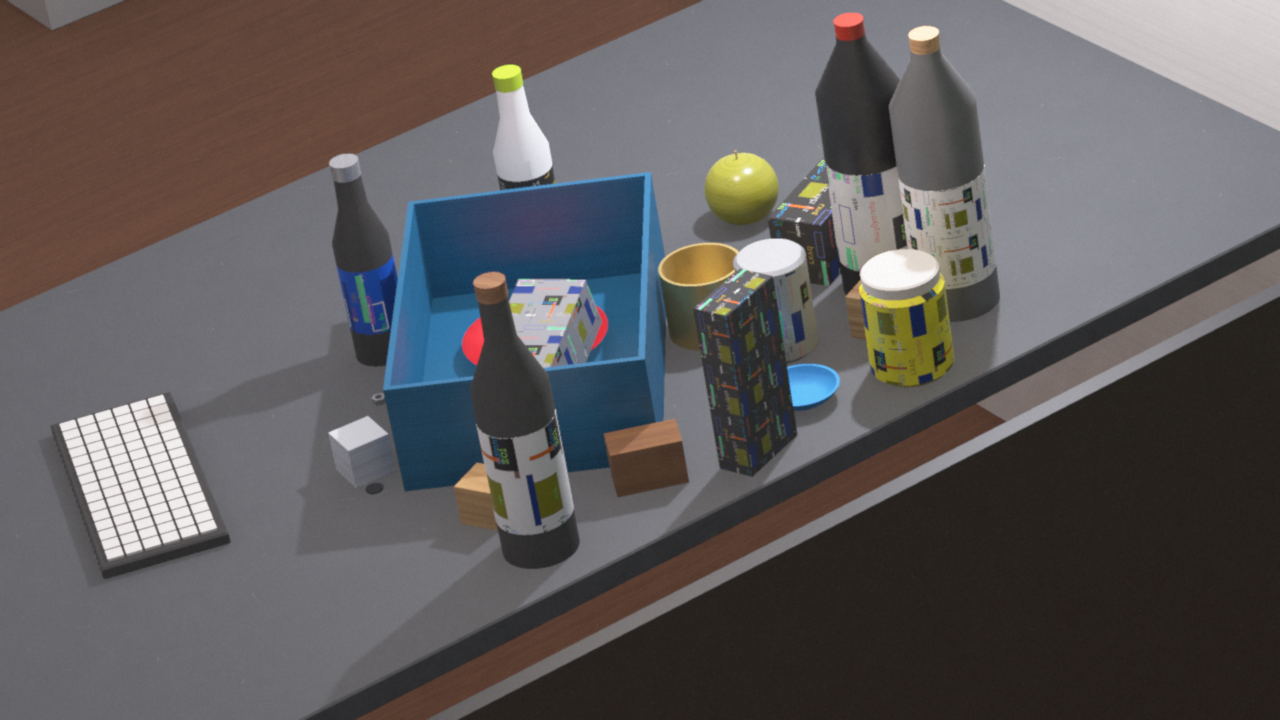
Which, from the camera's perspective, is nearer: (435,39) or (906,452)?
(906,452)

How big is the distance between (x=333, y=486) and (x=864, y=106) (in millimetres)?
658

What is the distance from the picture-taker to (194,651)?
4005 millimetres

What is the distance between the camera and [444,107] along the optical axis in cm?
628.2

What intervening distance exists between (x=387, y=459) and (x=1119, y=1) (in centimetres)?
105.8

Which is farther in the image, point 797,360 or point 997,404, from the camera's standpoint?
point 997,404

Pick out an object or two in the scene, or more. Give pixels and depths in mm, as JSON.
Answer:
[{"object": "bowl", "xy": [811, 385], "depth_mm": 4241}, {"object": "bottle", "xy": [363, 264], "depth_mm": 4345}]

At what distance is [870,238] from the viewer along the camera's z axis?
4322 millimetres

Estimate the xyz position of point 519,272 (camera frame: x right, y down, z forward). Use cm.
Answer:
(-12.9, -9.3, 449.1)

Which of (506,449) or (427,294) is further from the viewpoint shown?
(427,294)

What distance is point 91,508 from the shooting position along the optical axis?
13.850 ft

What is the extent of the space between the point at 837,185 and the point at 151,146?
87.47 inches

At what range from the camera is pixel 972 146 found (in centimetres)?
422.5

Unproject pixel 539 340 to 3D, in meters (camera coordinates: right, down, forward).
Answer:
(-0.101, -0.020, 4.246)

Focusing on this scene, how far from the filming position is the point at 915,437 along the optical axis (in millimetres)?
5310

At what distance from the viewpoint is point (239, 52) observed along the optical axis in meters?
6.546

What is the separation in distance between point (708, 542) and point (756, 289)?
1156 mm

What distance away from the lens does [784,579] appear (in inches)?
149.50
